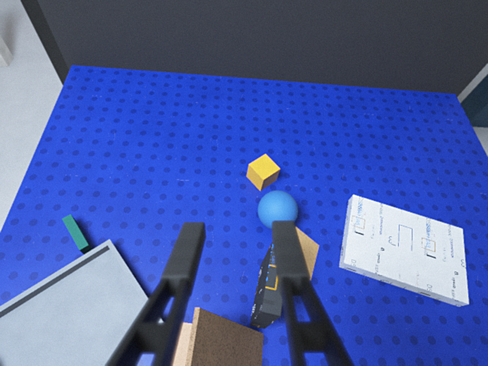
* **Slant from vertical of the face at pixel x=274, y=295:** 90°
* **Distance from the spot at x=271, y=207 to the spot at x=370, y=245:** 17.8 cm
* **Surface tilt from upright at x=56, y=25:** 0°
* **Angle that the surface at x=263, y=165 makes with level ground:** 0°
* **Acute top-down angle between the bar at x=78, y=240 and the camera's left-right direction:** 51°
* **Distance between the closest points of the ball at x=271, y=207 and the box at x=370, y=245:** 9.1 cm
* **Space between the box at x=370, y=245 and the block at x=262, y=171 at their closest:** 14.0 cm
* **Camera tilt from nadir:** 32°
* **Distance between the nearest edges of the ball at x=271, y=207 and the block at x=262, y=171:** 2.6 cm
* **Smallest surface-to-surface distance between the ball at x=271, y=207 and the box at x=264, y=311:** 5.4 cm
